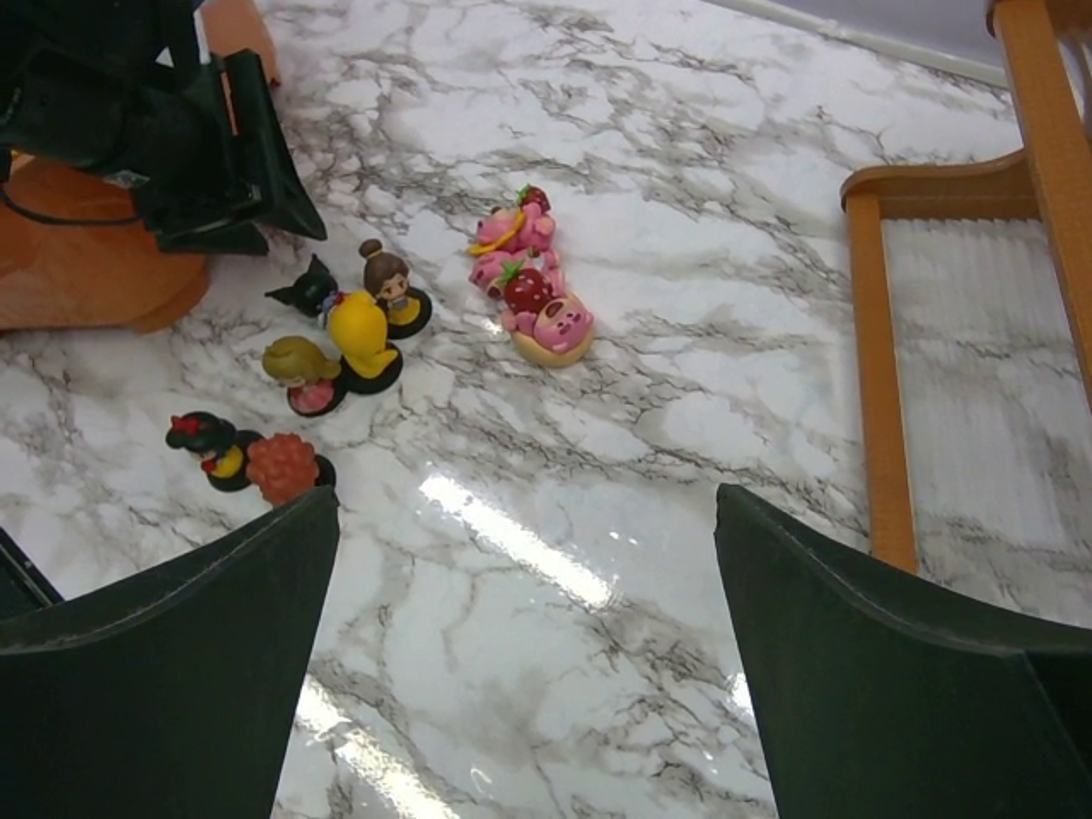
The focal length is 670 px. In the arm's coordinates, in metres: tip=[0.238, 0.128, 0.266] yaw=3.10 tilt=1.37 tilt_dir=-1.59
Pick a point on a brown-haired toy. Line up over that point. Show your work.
Brown-haired toy: at (406, 306)
Going straight down, the gripper lands at: (604, 666)
Offset right in the picture ≈ -0.126 m
Offset up in the picture ≈ 0.243 m
Picture right, in the arm's axes = (cos(yaw), sin(yaw)) = (cos(3.10), sin(3.10)) = (-0.999, 0.042)
Picture up, in the arm's axes = (-sin(yaw), cos(yaw)) = (-0.042, -0.999)
Move = offset right × picture right + offset up × picture up = -0.126 × (-0.999, 0.042) + 0.243 × (-0.042, -0.999) = (0.116, -0.248) m
Target = tip + move = (0.238, 0.128) + (0.116, -0.248) = (0.354, -0.120) m
Distance to move = √(0.116² + (-0.248)²) = 0.274 m
Lined up already (within 0.02 m)? 0.274 ≥ 0.02, so no
